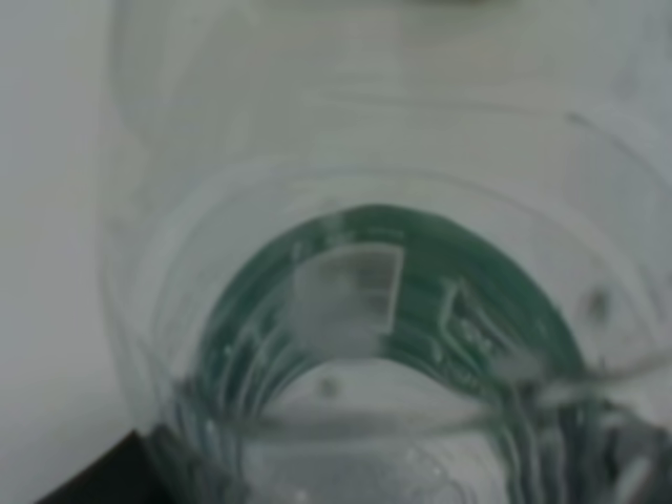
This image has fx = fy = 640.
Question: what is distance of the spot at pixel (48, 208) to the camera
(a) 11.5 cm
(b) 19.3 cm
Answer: b

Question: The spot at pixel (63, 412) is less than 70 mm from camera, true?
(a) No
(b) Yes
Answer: a

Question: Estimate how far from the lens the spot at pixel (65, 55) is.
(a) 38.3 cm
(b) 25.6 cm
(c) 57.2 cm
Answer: b

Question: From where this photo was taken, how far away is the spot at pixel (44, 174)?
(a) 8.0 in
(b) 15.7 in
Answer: a

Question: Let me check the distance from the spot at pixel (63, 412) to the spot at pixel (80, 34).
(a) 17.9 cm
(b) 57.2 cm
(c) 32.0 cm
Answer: a

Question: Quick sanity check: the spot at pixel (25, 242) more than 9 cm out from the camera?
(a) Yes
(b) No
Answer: a

